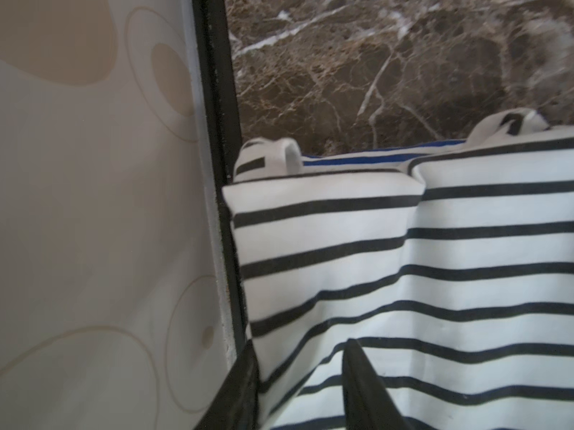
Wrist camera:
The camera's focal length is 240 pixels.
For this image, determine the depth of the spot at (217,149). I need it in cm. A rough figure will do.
25 cm
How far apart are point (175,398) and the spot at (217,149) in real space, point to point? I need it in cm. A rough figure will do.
20 cm
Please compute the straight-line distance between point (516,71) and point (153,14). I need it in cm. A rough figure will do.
28 cm
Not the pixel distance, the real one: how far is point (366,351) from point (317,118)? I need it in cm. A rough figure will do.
15 cm
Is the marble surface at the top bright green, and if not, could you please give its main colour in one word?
Brown
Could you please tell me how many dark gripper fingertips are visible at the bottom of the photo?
There are two dark gripper fingertips visible.
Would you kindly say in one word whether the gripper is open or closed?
Open
